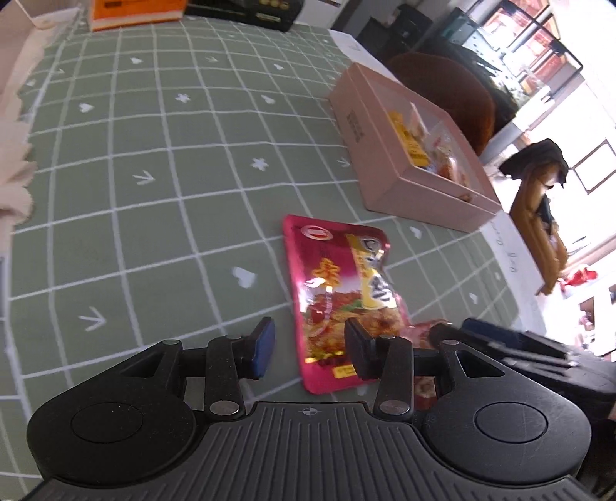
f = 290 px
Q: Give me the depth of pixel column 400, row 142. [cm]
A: 23.8
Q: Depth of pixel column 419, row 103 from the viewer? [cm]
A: 37.7
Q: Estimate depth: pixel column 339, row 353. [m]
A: 0.178
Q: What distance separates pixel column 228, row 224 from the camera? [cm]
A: 19.8
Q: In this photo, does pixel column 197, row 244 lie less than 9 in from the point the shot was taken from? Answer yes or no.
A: Yes
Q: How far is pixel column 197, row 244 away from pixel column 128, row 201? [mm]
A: 60
